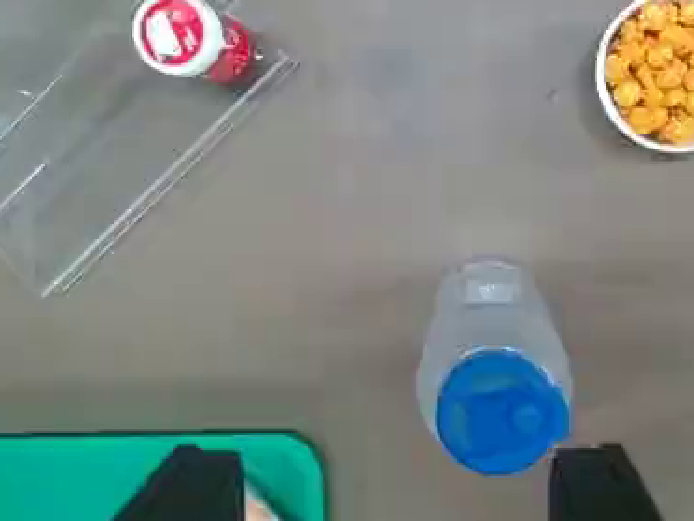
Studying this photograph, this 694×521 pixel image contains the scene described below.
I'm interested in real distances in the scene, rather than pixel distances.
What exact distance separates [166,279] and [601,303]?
0.368 meters

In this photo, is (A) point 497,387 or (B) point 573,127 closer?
(A) point 497,387

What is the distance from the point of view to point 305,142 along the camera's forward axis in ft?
1.973

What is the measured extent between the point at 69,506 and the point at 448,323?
0.430m

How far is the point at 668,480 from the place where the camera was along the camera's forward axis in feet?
1.951

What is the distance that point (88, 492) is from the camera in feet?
2.230

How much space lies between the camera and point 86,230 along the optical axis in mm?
647

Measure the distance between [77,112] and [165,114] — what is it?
2.94 inches

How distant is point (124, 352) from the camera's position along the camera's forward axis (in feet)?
2.165

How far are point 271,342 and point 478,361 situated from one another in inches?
11.81

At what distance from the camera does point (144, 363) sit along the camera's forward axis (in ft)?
2.159

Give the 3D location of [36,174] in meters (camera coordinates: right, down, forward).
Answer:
(-0.259, -0.074, 0.646)

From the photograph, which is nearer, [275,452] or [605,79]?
[605,79]

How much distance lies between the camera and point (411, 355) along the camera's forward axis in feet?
2.019

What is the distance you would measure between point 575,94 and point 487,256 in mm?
150

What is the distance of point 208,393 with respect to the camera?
653mm

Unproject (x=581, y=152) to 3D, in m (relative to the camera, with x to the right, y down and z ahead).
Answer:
(0.190, -0.088, 0.563)

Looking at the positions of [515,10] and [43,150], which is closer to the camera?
[515,10]

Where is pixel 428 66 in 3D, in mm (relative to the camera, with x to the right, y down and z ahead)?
(66, -157, 574)

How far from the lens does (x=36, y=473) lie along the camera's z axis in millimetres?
684

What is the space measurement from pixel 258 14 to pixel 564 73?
252 millimetres

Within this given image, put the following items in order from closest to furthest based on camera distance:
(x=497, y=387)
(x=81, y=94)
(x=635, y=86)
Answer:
(x=497, y=387), (x=635, y=86), (x=81, y=94)

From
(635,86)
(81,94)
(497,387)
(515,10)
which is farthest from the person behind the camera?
(81,94)
